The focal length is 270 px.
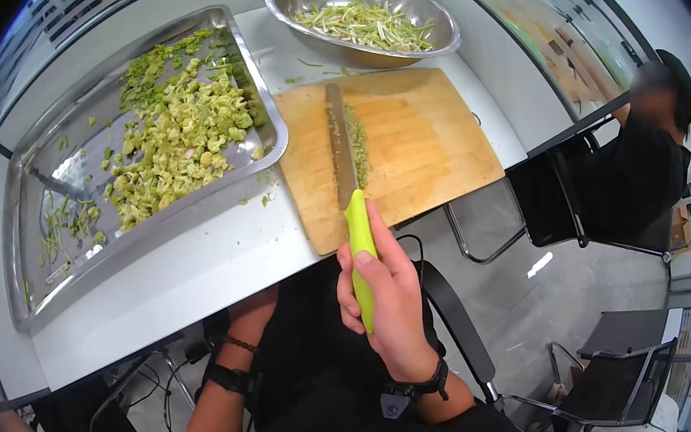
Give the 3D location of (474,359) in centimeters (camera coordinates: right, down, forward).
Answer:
(23.5, 25.5, 38.6)

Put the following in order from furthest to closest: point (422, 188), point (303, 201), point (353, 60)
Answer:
point (353, 60) > point (422, 188) > point (303, 201)

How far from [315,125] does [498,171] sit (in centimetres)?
28.3

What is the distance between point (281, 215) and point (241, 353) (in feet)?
0.729

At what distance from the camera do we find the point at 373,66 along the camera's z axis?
0.386 metres

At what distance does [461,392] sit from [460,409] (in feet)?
0.086

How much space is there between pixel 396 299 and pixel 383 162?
7.02 inches

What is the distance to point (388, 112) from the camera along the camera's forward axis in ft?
1.125

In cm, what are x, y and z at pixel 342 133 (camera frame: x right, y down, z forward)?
(-0.3, -9.3, 28.7)

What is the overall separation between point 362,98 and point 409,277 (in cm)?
25.1

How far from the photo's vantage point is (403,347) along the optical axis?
0.680 feet

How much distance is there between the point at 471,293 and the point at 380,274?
1.146 metres

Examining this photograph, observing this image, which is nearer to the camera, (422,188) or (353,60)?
(422,188)

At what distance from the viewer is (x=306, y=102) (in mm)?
326

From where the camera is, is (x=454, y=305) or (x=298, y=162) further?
(x=454, y=305)

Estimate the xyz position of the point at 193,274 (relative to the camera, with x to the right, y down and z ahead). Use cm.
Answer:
(-17.6, 6.3, 26.4)

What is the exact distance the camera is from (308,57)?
369mm

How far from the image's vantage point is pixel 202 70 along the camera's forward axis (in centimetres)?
33.4

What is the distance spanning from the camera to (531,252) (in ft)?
4.072

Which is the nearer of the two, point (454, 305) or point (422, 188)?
point (422, 188)

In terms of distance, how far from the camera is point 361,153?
30.8 cm

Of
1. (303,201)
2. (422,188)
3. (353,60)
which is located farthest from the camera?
(353,60)

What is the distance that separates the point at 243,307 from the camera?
39.8cm
